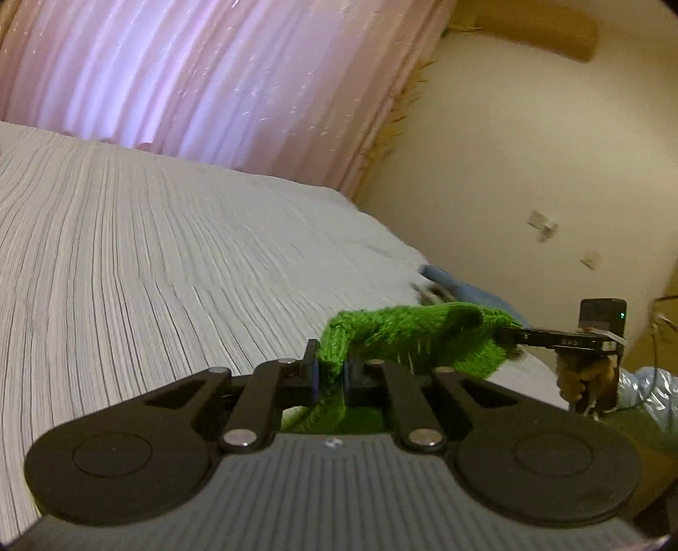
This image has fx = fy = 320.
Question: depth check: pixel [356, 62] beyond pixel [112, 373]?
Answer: Yes.

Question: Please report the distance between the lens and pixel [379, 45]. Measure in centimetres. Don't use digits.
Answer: One hundred fifty-four centimetres.

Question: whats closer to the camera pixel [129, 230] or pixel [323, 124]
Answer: Pixel [129, 230].

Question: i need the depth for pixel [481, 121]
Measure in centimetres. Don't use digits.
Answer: One hundred sixty-five centimetres.

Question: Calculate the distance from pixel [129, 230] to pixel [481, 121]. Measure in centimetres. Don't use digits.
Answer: One hundred ninety-four centimetres.

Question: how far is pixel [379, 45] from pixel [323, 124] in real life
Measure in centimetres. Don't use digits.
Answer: Sixty-two centimetres.

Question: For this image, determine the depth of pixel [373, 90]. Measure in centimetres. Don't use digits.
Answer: One hundred seventy-three centimetres.

